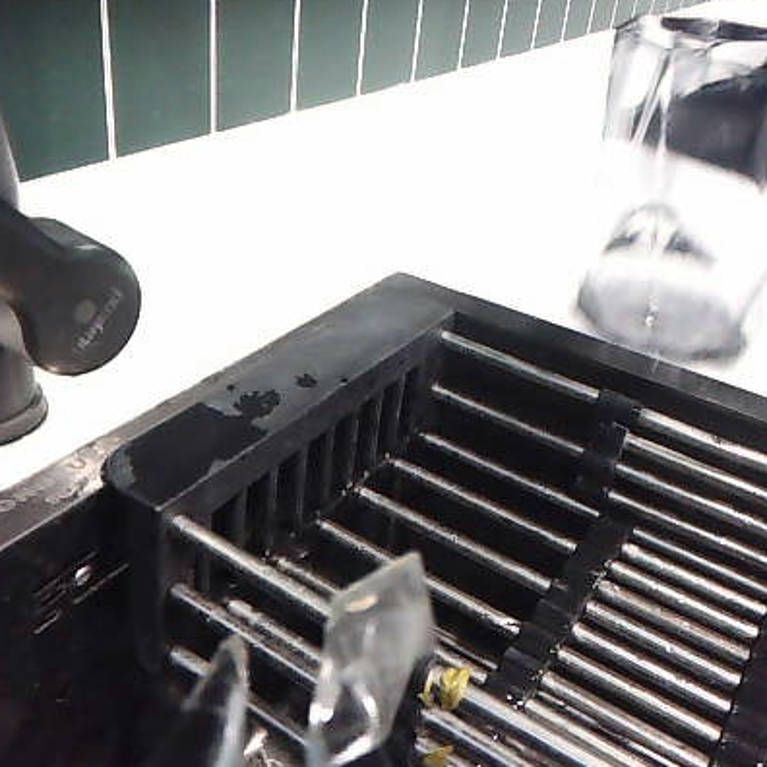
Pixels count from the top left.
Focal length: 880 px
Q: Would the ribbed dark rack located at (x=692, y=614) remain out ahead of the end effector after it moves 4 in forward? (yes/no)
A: yes
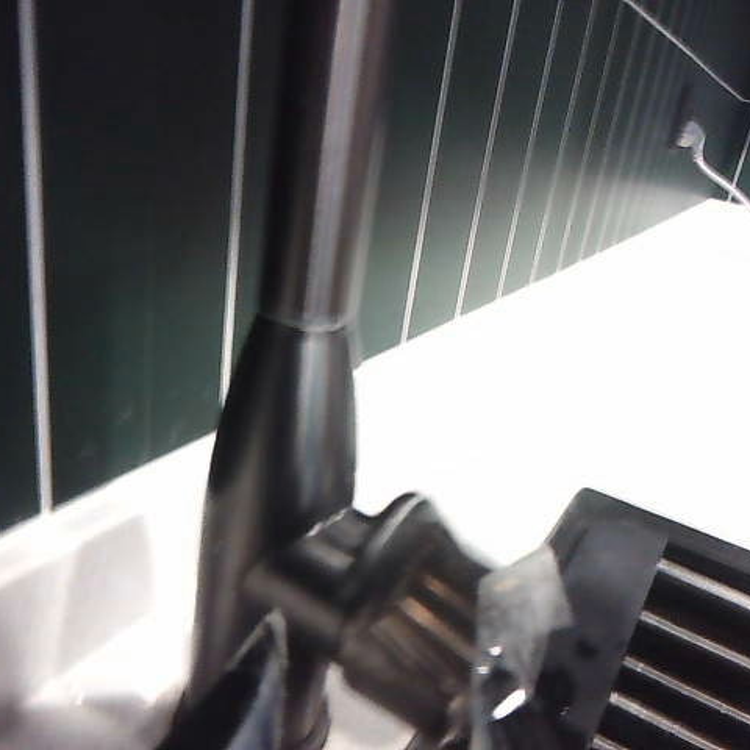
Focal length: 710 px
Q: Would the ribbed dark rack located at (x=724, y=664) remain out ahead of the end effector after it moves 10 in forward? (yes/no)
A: no
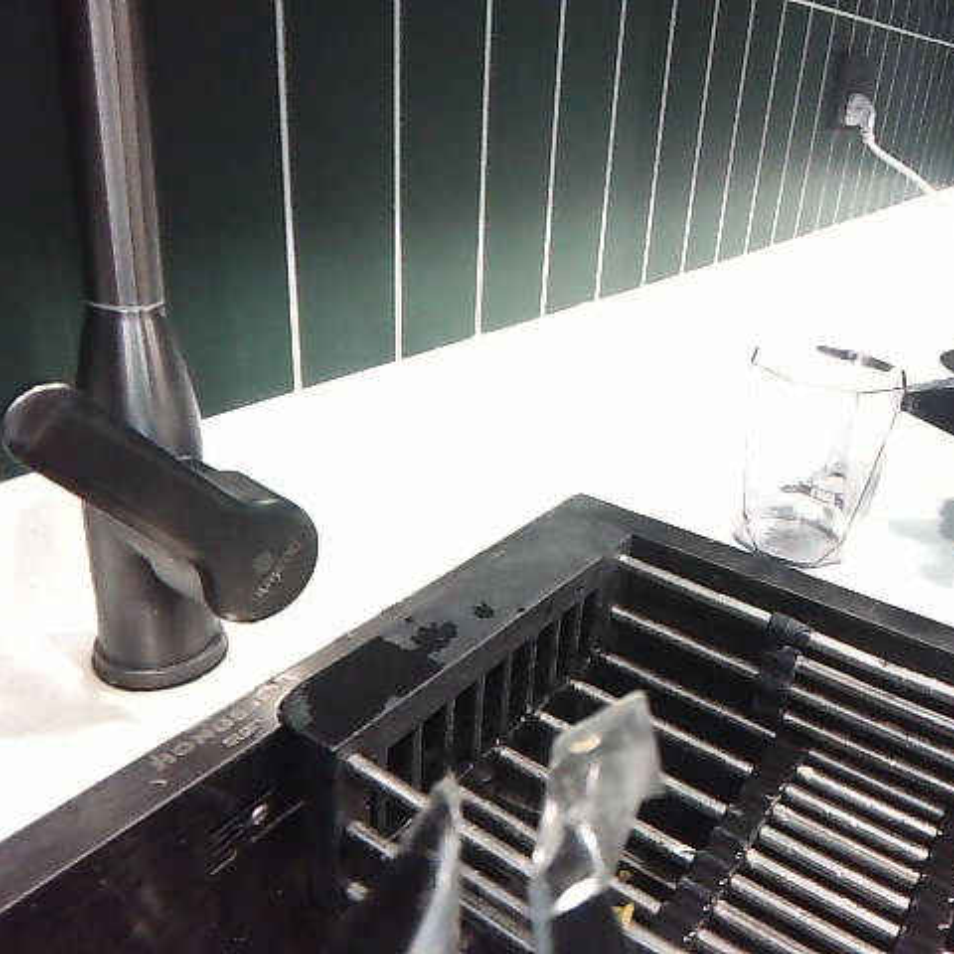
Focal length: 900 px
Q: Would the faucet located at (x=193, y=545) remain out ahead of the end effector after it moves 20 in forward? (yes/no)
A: no
